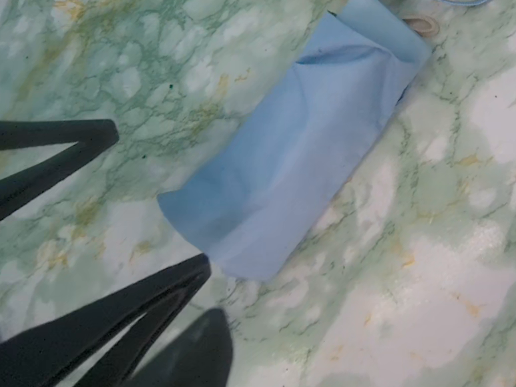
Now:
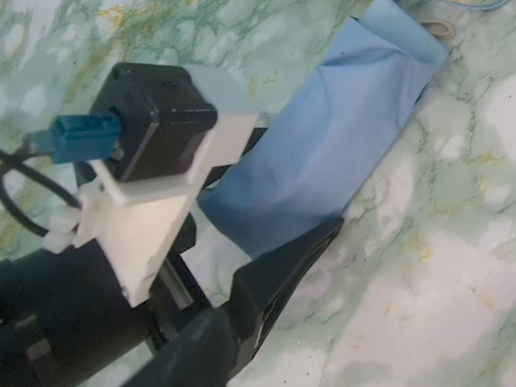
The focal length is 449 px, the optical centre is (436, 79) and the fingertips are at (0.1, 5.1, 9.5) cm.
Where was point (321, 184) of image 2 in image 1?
[296, 188]
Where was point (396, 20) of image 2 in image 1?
[377, 16]
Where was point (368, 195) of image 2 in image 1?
[347, 199]
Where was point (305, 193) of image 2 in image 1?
[279, 197]
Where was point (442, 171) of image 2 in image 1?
[425, 174]
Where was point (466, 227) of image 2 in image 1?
[450, 233]
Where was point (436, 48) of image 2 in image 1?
[419, 46]
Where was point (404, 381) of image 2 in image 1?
out of view
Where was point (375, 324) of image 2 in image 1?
[354, 334]
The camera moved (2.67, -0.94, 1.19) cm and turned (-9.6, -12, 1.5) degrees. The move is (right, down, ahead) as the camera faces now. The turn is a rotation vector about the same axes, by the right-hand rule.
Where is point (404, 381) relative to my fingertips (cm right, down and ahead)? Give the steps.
In image 1: out of view, so can't triangulate
Depth ≈ 24.8 cm
Right of the camera ≈ -1.8 cm
Down from the camera ≈ 15.7 cm
Offset = (right, down, depth) - fingertips = (-1.8, 15.7, 24.8) - (0.1, 5.1, 9.5) = (-1.9, 10.6, 15.3) cm
If I closed now, would that point be between the fingertips? no
